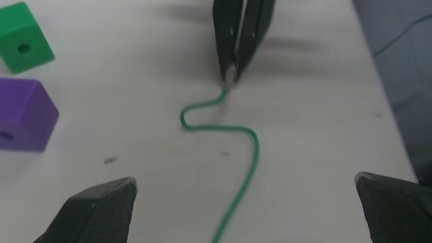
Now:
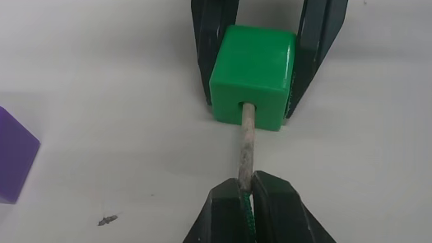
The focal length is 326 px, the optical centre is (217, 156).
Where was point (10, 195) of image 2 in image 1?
[39, 144]
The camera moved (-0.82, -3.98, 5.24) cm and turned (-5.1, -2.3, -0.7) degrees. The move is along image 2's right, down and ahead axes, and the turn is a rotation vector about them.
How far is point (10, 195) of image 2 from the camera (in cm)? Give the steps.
In image 1: (39, 144)
Lens distortion: small
Corrected for the turn = (39, 144) rotated by (5.1, 2.3, 0.7) degrees = (55, 113)
Shift in y = 113 − 195 = -82 px
Pixels from centre = 113 − 156 = -43 px
Depth = (focal length × move down − pixels from centre × move ahead) ÷ shift = (326 × (-3.98) − (-43) × 5.24) ÷ (-82) = (-1297.48 − (-225.32)) ÷ (-82) = -1072.16 ÷ (-82) = 13.1 cm
